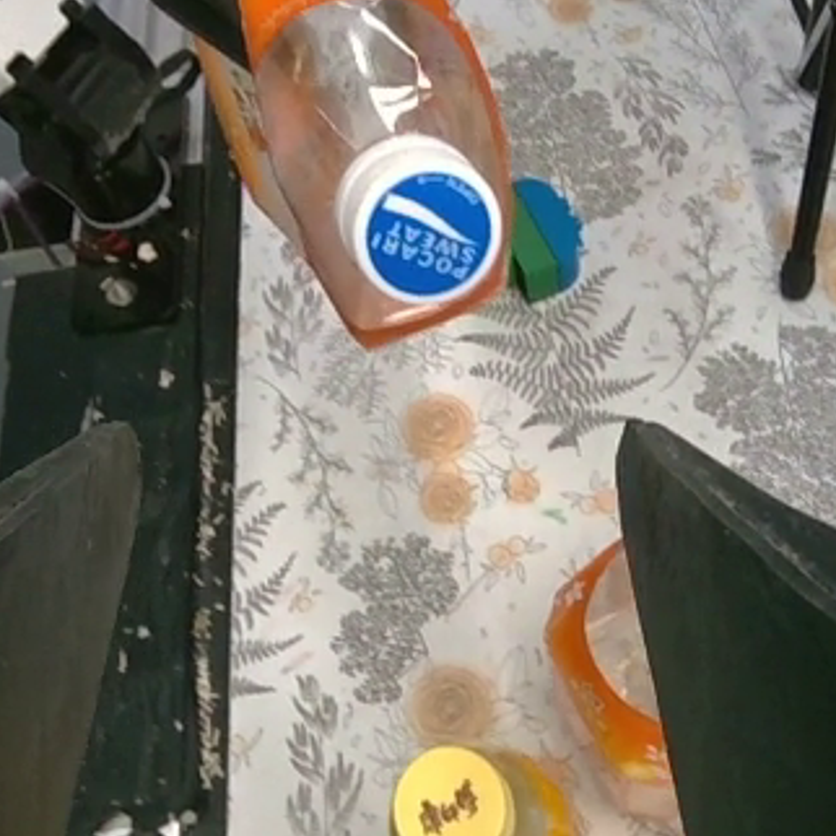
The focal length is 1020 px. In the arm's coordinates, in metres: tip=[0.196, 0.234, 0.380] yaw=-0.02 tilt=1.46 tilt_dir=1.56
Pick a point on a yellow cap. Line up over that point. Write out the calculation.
Yellow cap: pixel (453, 800)
Going straight down, the gripper lands at: (512, 811)
Gap right in the picture ≈ -0.005 m
Gap up in the picture ≈ -0.026 m
Picture right, in the arm's axes = (cos(yaw), sin(yaw)) = (cos(-0.02), sin(-0.02)) = (1.000, -0.020)
Picture up, in the arm's axes = (-sin(yaw), cos(yaw)) = (0.020, 1.000)
Move = gap right × picture right + gap up × picture up = -0.005 × (1.000, -0.020) + (-0.026) × (0.020, 1.000) = (-0.006, -0.026) m
New position = tip + move = (0.196, 0.234) + (-0.006, -0.026) = (0.190, 0.208) m
Distance to move = √((-0.006)² + (-0.026)²) = 0.027 m
Lined up already (within 0.02 m)? 0.027 ≥ 0.02, so no
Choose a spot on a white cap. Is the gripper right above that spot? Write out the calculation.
White cap: pixel (419, 211)
Going straight down, the gripper lands at: (512, 811)
Gap right in the picture ≈ 0.005 m (measured in the arm's xy plane; from this camera angle, the point appears left of the landing spot)
Gap up in the picture ≈ 0.056 m
Picture right, in the arm's axes = (cos(yaw), sin(yaw)) = (cos(-0.02), sin(-0.02)) = (1.000, -0.020)
Picture up, in the arm's axes = (-sin(yaw), cos(yaw)) = (0.020, 1.000)
Move = gap right × picture right + gap up × picture up = 0.005 × (1.000, -0.020) + 0.056 × (0.020, 1.000) = (0.006, 0.056) m
New position = tip + move = (0.196, 0.234) + (0.006, 0.056) = (0.202, 0.290) m
Distance to move = √(0.006² + 0.056²) = 0.056 m
Lined up (within 0.02 m)? 0.056 ≥ 0.02, so no
